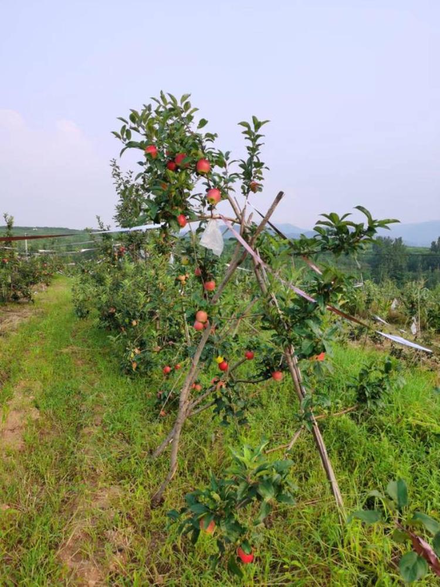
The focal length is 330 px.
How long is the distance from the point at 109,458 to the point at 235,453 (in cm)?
143

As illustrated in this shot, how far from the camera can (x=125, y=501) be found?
178cm

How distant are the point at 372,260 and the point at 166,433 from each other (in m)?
21.8

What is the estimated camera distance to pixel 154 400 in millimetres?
2748

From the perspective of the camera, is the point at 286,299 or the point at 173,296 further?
the point at 173,296

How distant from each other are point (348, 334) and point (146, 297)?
287cm

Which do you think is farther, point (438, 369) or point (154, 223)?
point (438, 369)

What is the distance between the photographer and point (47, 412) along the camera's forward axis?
2605mm

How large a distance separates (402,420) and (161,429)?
1.67 metres

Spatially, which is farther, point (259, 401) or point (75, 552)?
point (259, 401)

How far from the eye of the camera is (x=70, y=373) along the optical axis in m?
3.32

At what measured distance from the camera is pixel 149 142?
1.41 meters

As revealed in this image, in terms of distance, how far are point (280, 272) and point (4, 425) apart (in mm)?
2365

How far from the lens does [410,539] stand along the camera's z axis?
67 cm

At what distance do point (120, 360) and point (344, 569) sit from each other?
2791mm

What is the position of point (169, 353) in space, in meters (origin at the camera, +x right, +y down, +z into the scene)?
(-0.45, 0.53, 2.97)

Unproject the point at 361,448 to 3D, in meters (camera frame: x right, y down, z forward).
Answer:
(0.88, 0.96, 2.07)

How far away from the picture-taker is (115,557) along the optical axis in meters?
1.48

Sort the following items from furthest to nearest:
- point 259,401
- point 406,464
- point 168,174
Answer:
point 259,401, point 406,464, point 168,174

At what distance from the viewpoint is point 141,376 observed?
3.22m

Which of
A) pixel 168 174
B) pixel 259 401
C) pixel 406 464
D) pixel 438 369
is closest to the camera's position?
pixel 168 174

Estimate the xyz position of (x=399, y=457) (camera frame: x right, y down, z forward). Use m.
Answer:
(1.10, 1.00, 2.03)

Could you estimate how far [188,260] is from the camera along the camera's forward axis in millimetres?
1786
